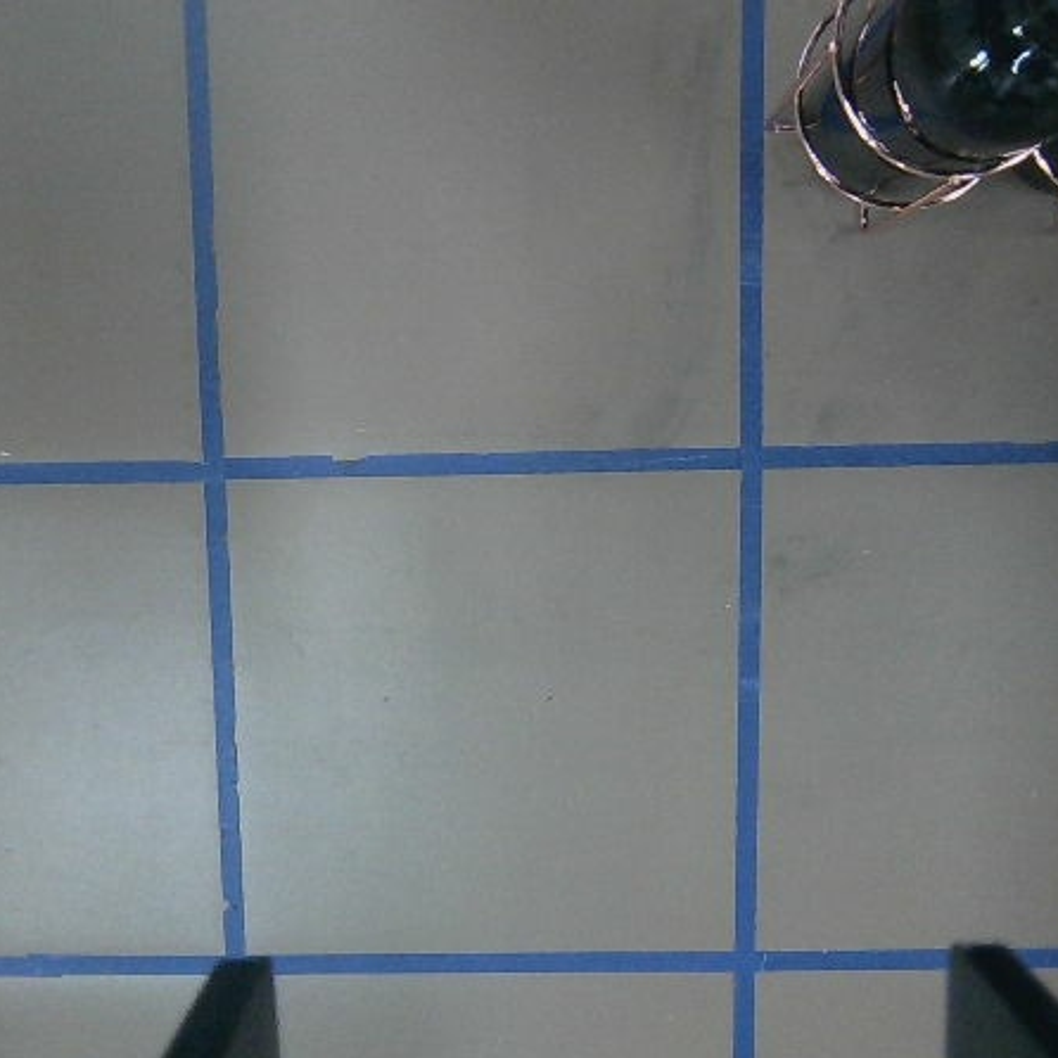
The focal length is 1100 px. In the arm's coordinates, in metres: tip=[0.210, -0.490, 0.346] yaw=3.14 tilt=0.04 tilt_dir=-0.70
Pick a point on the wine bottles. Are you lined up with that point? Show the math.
Wine bottles: at (1004, 60)
Where the gripper would land: (575, 645)
Offset right in the image ≈ 0.121 m
Offset up in the image ≈ 0.190 m
Image right, in the arm's axes = (cos(yaw), sin(yaw)) = (cos(3.14), sin(3.14)) = (-1.000, 0.002)
Image up, in the arm's axes = (-sin(yaw), cos(yaw)) = (-0.002, -1.000)
Move = offset right * image right + offset up * image up = 0.121 * (-1.000, 0.002) + 0.190 * (-0.002, -1.000) = (-0.121, -0.190) m
New position = tip + move = (0.210, -0.490) + (-0.121, -0.190) = (0.089, -0.680) m
Distance to move = sqrt((-0.121)^2 + (-0.190)^2) = 0.225 m
Lined up (within 0.02 m)? 0.225 >= 0.02, so no
